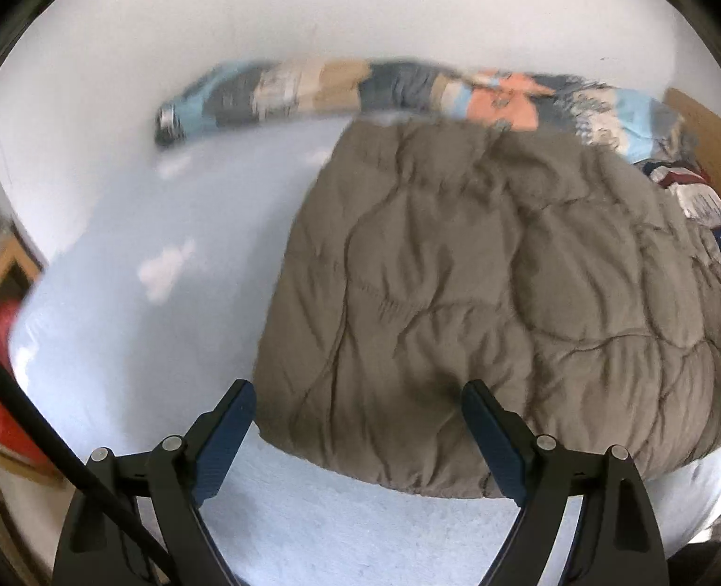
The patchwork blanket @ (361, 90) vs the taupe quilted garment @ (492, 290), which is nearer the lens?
the taupe quilted garment
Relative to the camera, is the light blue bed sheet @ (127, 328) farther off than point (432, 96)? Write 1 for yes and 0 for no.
0
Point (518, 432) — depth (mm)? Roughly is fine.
69 mm
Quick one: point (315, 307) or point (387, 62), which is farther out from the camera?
point (387, 62)
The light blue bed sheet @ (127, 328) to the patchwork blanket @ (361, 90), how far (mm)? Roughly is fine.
653 mm
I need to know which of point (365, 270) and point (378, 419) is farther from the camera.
point (365, 270)
